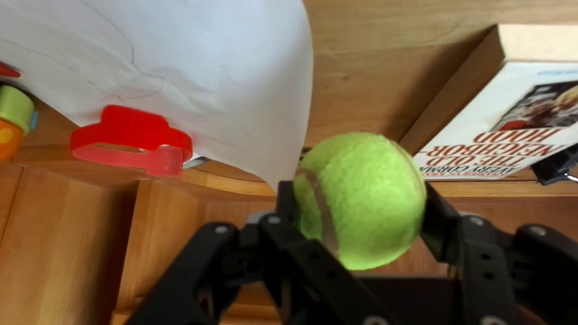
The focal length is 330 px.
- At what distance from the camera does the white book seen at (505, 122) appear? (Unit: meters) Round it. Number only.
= 0.19
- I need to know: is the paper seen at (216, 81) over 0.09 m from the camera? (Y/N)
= Y
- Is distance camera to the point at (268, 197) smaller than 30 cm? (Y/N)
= N
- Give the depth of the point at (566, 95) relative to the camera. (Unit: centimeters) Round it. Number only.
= 17
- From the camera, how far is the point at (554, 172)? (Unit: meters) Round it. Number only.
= 0.25
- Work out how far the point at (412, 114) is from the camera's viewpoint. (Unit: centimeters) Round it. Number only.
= 23
